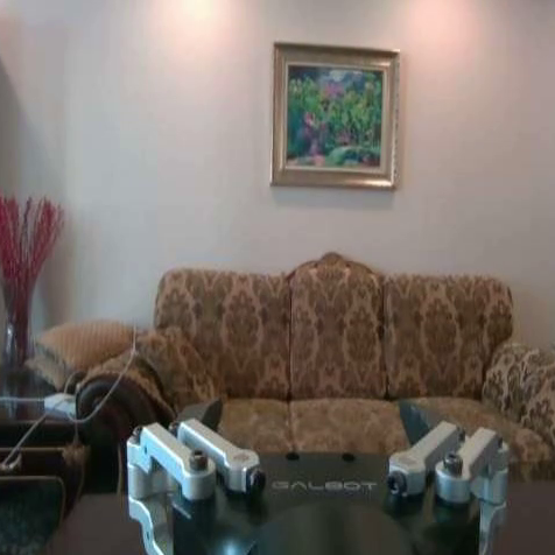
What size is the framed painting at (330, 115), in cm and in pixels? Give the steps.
Real size ≈ 77.5 cm
Edge pixels: (273, 114), (398, 117)
Size in the image = √((398 - 273)² + (117 - 114)²) = 125 px
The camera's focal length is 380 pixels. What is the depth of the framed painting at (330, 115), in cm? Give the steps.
Distance from the camera = focal length × real size / size in the image = 380 × 77.5 / 125 = 235.6 cm
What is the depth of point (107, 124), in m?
2.30
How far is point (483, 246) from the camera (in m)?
2.42
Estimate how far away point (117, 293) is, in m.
2.31
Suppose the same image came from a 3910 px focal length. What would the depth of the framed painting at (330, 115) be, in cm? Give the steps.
Distance from the camera = focal length × real size / size in the image = 3910 × 77.5 / 125 = 2424.2 cm
